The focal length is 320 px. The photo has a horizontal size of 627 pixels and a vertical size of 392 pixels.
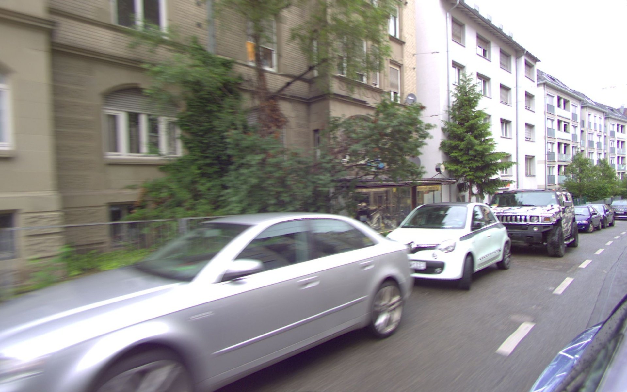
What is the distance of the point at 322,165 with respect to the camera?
849 cm

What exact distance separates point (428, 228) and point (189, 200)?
223 inches

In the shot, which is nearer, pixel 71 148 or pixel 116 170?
pixel 71 148

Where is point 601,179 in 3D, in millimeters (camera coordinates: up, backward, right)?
(1308, -33893, 30503)

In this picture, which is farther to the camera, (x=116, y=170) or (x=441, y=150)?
(x=441, y=150)

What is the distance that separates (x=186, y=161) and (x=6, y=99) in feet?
13.1

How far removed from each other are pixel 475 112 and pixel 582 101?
40239mm

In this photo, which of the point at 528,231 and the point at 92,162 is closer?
the point at 92,162

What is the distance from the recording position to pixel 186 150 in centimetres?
964

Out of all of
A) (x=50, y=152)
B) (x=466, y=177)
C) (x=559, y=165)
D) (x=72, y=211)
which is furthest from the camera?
(x=559, y=165)

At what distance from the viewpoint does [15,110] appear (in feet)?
20.4

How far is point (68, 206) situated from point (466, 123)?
2038 cm

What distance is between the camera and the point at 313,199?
8.77 meters

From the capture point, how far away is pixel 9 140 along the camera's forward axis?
6.35m

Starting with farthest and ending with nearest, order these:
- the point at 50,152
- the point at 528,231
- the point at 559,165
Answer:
the point at 559,165, the point at 528,231, the point at 50,152

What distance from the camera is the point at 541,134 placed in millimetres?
38197

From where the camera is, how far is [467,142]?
63.4ft

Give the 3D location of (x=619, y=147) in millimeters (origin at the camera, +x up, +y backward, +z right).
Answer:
(7606, -57311, 54871)

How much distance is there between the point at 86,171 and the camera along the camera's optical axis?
792cm

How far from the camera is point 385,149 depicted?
9.55 m

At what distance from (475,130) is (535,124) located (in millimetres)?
17240

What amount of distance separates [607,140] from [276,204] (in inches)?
2668

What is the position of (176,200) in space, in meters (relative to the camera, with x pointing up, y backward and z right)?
(-0.20, -8.52, -3.50)
